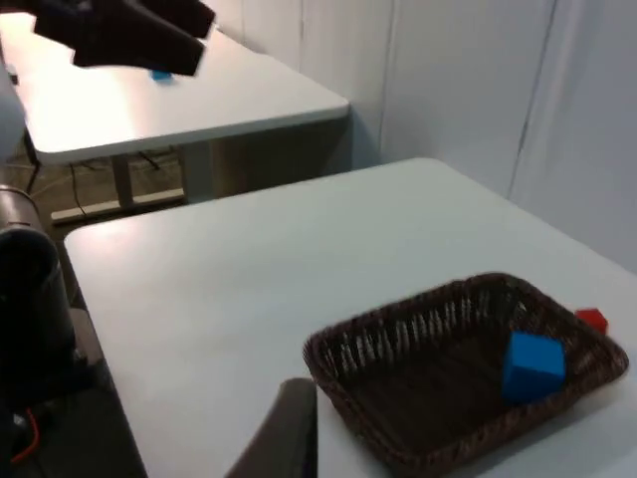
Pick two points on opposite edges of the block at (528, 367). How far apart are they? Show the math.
True size ≈ 5.8 cm
Opposite edges: (503, 367), (564, 367)
Size in the image = 564 − 503 = 61 px
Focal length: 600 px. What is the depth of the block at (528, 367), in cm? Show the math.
Distance from the camera = focal length × true size ÷ size in the image = 600 × 5.8 ÷ 61 = 57.0 cm
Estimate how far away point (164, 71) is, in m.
0.389
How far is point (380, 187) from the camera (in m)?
1.063
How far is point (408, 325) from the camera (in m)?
0.672
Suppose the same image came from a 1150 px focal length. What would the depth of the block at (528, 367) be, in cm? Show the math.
Distance from the camera = focal length × true size ÷ size in the image = 1150 × 5.8 ÷ 61 = 109.3 cm
